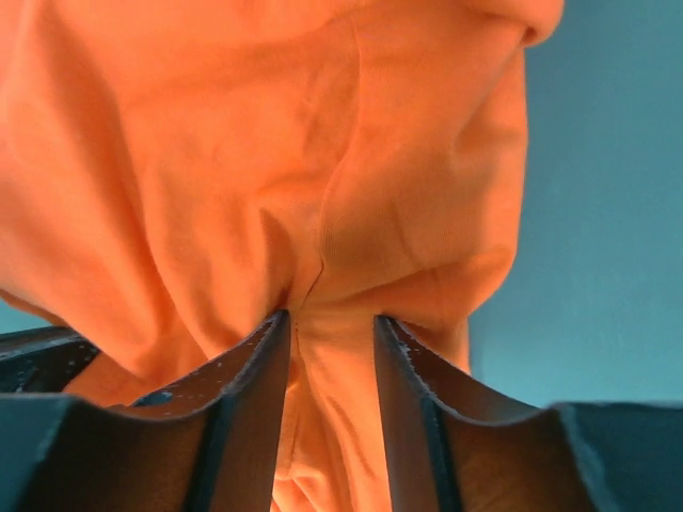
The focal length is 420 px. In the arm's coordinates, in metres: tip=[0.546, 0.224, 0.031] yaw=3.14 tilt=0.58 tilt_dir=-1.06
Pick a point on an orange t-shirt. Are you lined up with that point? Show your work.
Orange t-shirt: at (217, 164)
Going straight down, the gripper lands at: (330, 316)
Gap right in the picture ≈ -0.032 m
Gap up in the picture ≈ 0.054 m
Picture right, in the arm's axes = (cos(yaw), sin(yaw)) = (cos(3.14), sin(3.14)) = (-1.000, 0.002)
Picture up, in the arm's axes = (-sin(yaw), cos(yaw)) = (-0.002, -1.000)
Move = gap right · picture right + gap up · picture up = -0.032 · (-1.000, 0.002) + 0.054 · (-0.002, -1.000) = (0.032, -0.054) m
Goal = tip + move = (0.546, 0.224) + (0.032, -0.054) = (0.578, 0.170) m
Length of the move = √(0.032² + (-0.054)²) = 0.063 m
Lined up (within 0.02 m)? 0.063 ≥ 0.02, so no
